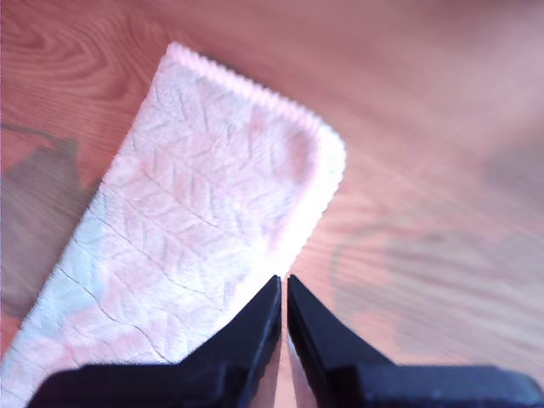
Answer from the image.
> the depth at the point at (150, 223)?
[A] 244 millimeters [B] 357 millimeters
A
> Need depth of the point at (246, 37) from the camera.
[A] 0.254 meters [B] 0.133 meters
A
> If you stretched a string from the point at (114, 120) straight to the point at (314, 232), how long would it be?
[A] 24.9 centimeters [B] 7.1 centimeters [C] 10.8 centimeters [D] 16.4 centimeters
D
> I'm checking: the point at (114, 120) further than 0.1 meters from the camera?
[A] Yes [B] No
A
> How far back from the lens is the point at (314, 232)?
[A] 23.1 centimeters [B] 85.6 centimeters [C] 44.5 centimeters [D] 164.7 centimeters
A
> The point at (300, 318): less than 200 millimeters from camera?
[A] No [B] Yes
B
